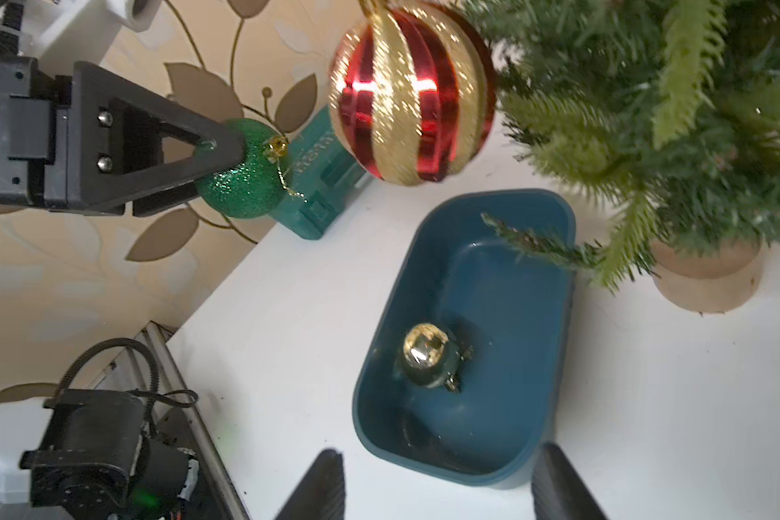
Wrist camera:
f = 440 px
**Question:** What is the current distance between the fingertips and the red ornament at pixel x=412, y=90?
**Answer:** Something like 127 millimetres.

**Question:** how much left or right till im lined up with the glittery green ornament at pixel x=242, y=193
**Answer:** Maybe 106 millimetres left.

**Question:** How far forward until the jaws are level with the dark blue tray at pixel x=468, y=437?
**Answer:** 196 millimetres forward.

**Question:** How far must the end effector move forward until its tips are level with the glittery green ornament at pixel x=242, y=193?
**Answer:** 164 millimetres in the pointing direction.

**Question:** The dark blue tray is on the left or the right of the end effector?
**Answer:** Pretty sure it's right.

